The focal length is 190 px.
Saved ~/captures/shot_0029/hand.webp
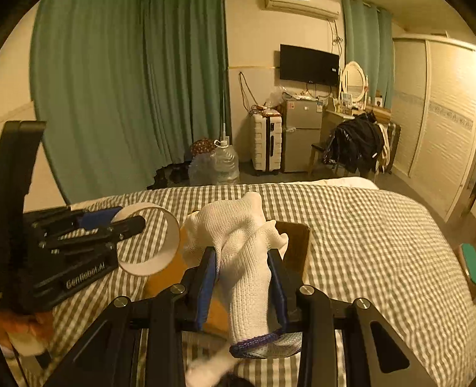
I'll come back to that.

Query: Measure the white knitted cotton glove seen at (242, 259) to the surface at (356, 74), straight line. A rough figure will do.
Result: 262 centimeters
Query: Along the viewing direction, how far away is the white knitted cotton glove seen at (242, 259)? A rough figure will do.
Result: 10 centimeters
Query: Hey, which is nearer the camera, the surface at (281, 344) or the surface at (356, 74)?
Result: the surface at (281, 344)
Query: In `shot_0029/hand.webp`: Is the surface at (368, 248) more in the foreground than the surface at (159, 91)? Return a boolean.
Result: true
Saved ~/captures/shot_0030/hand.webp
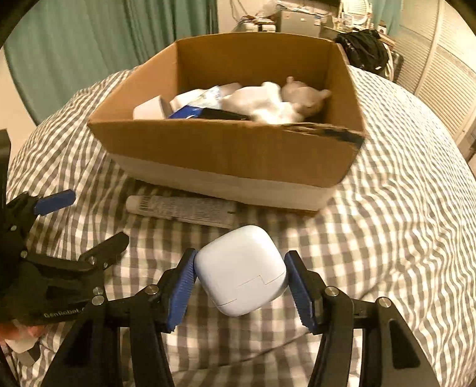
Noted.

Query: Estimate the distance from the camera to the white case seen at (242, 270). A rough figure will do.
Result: 10 centimeters
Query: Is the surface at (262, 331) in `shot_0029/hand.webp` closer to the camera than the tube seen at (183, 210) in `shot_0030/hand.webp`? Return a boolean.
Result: true
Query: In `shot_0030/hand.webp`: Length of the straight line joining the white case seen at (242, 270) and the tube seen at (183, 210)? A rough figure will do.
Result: 10 centimeters
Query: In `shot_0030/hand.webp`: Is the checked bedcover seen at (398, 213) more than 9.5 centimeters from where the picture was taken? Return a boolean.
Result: true
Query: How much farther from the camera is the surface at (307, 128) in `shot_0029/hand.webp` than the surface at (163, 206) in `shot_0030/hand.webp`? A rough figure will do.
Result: 168 centimeters
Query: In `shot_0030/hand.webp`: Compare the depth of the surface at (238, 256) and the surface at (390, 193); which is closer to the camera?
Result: the surface at (238, 256)
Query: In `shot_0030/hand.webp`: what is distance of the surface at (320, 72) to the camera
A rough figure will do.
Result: 21 centimeters
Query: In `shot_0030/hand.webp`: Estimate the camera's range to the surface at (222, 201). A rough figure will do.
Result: 18 centimeters
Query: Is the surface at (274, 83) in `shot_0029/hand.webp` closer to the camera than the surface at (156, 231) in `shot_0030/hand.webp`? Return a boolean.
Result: false
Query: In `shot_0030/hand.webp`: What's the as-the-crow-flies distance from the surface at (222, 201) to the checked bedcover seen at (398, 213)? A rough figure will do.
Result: 20 centimeters
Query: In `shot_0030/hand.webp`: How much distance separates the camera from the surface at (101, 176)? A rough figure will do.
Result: 22 centimeters
